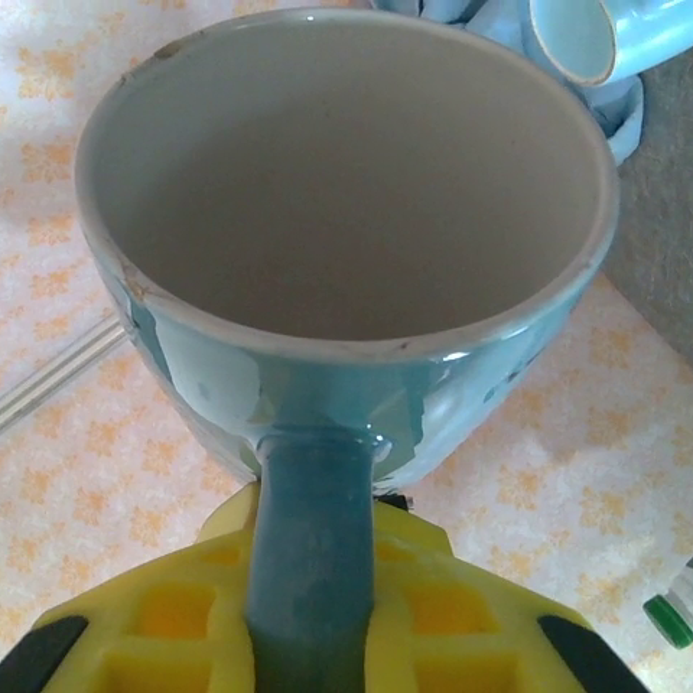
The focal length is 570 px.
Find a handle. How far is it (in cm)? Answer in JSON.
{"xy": [309, 591], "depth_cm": 6.3}
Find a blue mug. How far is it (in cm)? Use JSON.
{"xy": [341, 244], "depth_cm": 13.6}
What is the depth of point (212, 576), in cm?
7.3
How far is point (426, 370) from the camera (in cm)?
6.9
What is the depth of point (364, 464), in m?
0.07
